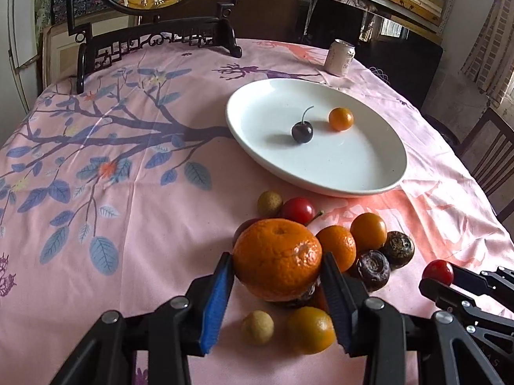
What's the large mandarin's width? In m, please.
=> Roughly 0.042 metres
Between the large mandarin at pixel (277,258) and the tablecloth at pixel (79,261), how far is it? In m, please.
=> Roughly 0.184 metres
